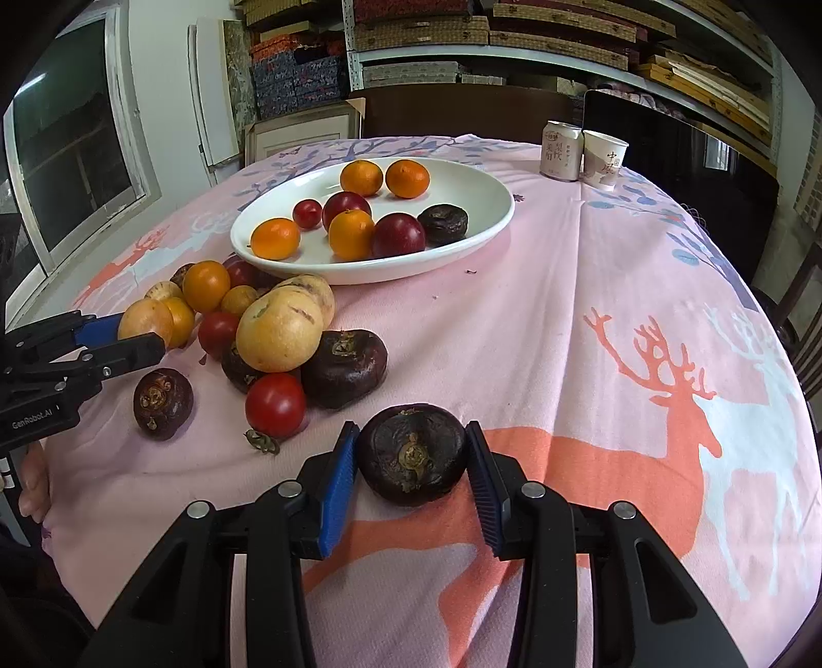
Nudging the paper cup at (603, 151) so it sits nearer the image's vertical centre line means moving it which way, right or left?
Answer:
left
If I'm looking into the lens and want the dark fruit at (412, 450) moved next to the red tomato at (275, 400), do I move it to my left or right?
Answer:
right
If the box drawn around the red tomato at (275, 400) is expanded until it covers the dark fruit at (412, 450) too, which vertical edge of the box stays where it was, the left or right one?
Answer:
left
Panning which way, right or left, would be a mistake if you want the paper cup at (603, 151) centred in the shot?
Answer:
left
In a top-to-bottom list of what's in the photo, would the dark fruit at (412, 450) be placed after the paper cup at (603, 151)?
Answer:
yes
